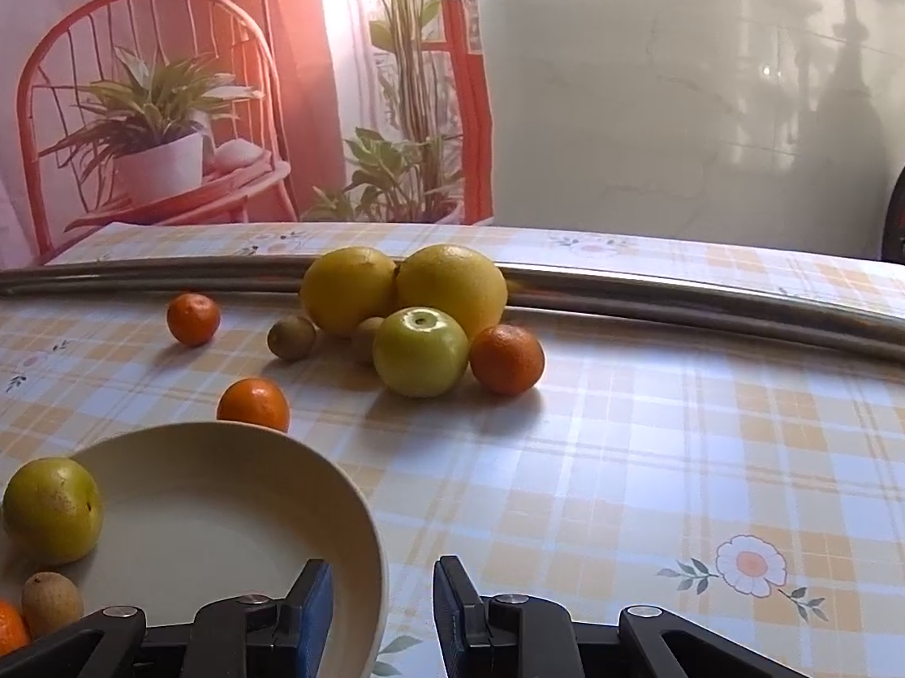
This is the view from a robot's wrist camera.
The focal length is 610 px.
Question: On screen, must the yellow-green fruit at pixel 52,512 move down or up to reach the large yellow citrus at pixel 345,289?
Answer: up

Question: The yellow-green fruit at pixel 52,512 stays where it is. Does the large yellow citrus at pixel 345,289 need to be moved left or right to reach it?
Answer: left

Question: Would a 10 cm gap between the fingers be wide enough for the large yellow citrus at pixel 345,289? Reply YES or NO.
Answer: YES

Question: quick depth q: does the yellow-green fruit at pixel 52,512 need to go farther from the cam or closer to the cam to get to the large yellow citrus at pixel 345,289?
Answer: farther

